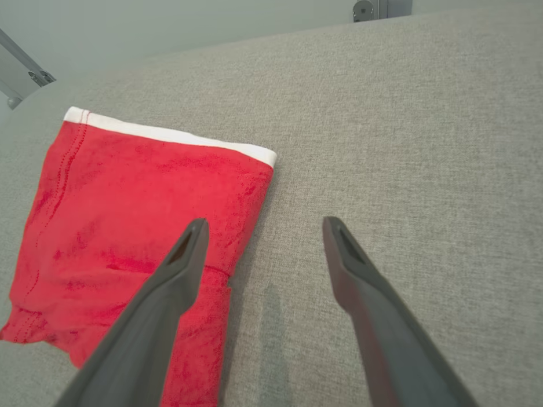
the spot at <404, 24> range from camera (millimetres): 251
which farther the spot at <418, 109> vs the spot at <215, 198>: spot at <418, 109>
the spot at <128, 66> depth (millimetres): 363
